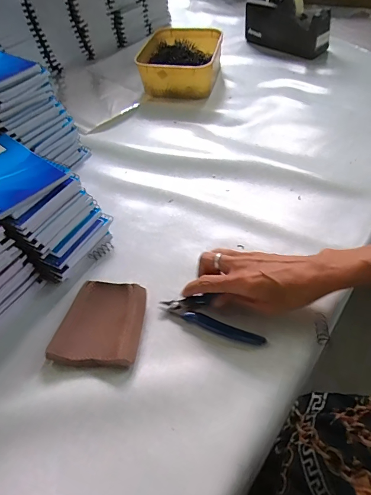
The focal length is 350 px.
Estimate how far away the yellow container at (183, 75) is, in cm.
75.8
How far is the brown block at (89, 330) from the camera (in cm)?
36.9
